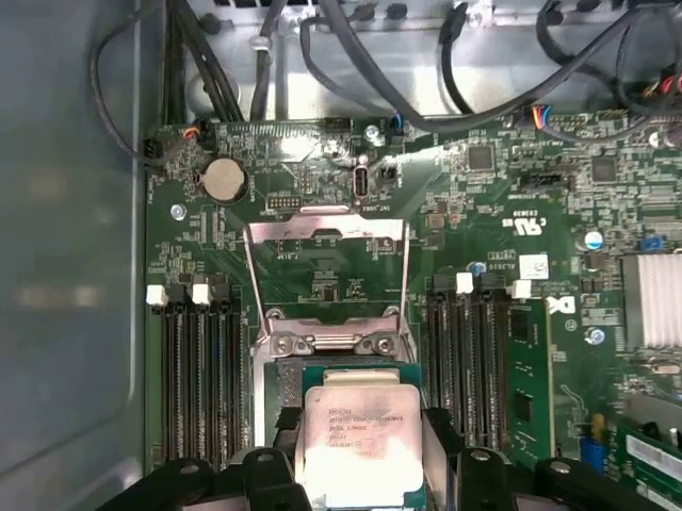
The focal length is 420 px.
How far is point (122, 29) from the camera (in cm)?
17.9
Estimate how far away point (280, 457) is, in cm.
10.9
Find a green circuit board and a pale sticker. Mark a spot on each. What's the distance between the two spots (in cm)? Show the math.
Green circuit board: pixel (498, 197), depth: about 20.0 cm
Pale sticker: pixel (534, 265), depth: about 19.7 cm
Offset across the image: about 3.6 cm
Depth offset = 20.0 - 19.7 = 0.3 cm
Straight-line distance = sqrt(offset across the image^2 + depth offset^2) = sqrt(3.6^2 + 0.3^2) = 3.6 cm
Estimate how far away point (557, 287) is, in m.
0.196
